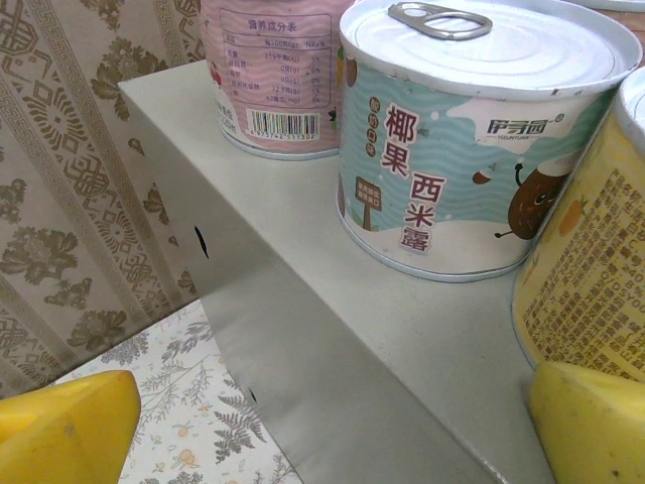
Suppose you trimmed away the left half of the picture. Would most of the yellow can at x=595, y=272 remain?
yes
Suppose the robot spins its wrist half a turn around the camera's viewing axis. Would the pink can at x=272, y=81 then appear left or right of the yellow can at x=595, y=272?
right
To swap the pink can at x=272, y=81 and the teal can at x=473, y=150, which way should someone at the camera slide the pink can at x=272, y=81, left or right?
right
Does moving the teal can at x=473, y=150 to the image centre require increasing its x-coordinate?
no
